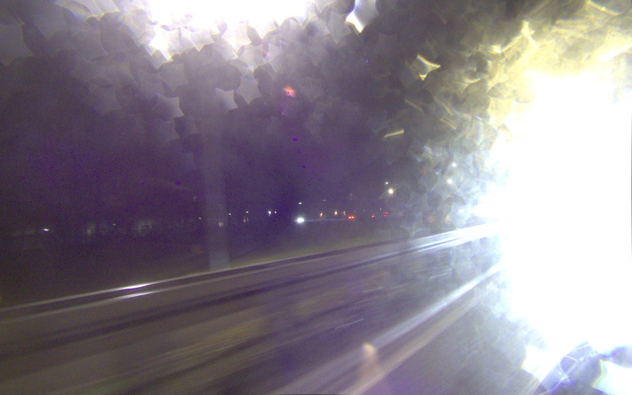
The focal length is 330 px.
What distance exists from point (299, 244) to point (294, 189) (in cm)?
5688

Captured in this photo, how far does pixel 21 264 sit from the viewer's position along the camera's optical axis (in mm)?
29418

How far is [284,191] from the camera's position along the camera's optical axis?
77.2m

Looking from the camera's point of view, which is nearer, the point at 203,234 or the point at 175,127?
the point at 203,234

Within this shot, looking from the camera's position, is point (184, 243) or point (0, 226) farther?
point (184, 243)

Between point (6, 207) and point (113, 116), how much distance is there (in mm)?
43940

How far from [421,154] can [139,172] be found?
34567 millimetres

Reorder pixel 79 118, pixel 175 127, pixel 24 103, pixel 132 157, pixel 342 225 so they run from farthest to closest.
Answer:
pixel 175 127
pixel 79 118
pixel 24 103
pixel 132 157
pixel 342 225

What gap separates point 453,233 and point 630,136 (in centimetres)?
9692

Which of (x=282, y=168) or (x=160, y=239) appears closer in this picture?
(x=160, y=239)

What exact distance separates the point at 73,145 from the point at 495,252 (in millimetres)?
62556

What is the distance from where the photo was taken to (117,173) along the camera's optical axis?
38.3 m

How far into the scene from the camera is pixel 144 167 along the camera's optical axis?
1730 inches

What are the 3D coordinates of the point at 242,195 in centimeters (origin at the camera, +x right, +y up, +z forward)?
(-1441, -36, 6744)

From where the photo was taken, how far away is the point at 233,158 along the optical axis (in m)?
78.8

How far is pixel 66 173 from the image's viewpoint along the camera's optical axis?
4026 centimetres

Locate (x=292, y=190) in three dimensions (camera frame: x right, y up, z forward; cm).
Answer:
(-464, 82, 7724)

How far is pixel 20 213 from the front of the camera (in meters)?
31.5

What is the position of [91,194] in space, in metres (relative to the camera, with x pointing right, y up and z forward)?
(-25.26, -0.09, 37.44)

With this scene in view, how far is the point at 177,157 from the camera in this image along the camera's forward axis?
7207cm

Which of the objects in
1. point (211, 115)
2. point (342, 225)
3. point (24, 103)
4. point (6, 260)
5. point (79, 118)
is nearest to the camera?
point (211, 115)

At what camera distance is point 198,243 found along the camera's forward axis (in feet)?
143

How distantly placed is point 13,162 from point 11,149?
2899 mm
